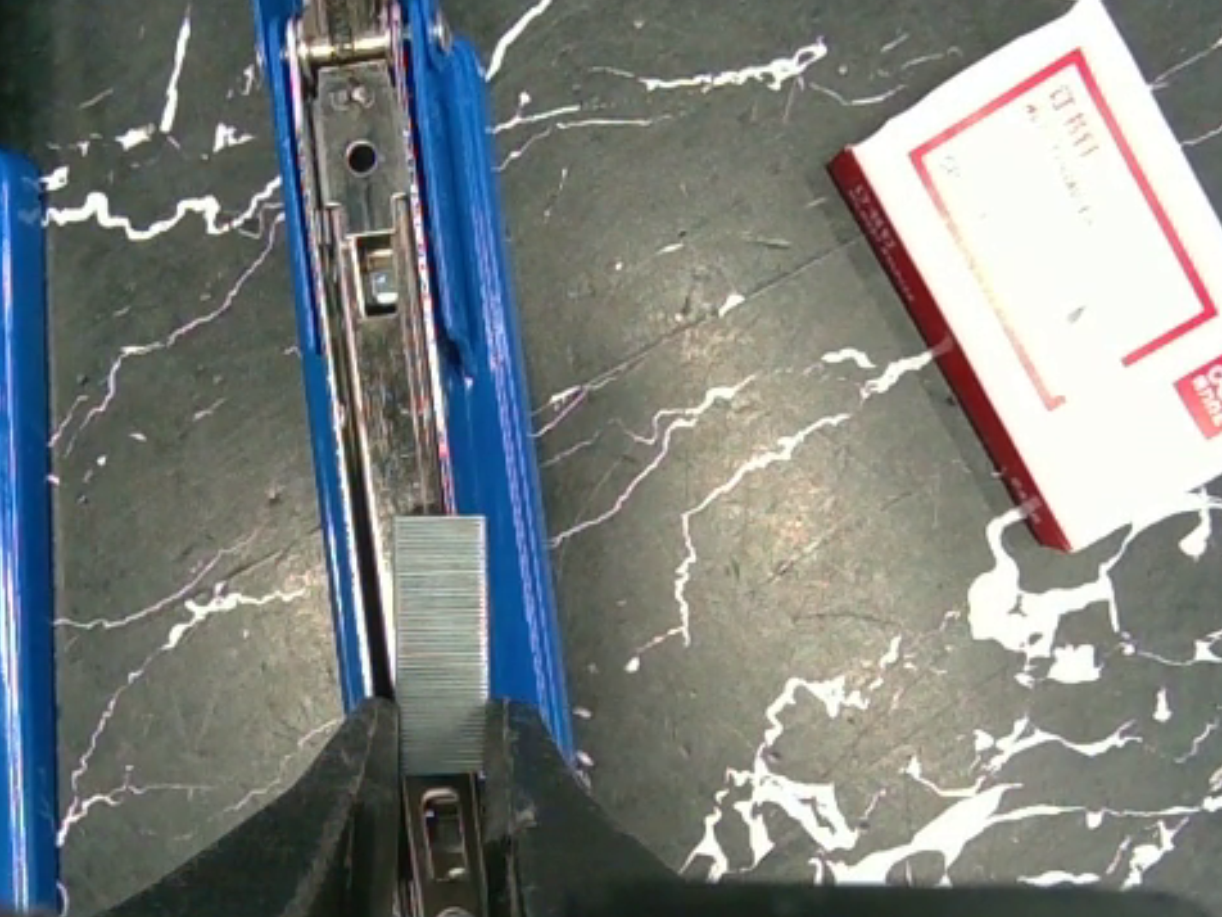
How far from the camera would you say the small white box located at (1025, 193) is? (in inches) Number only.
6.1
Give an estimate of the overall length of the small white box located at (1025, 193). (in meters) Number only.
0.067
